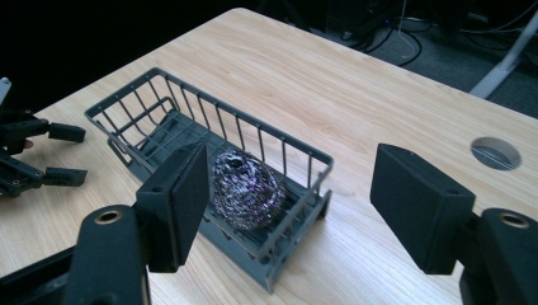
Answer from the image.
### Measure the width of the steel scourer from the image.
approx. 0.055 m

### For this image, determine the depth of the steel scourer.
approx. 0.204 m

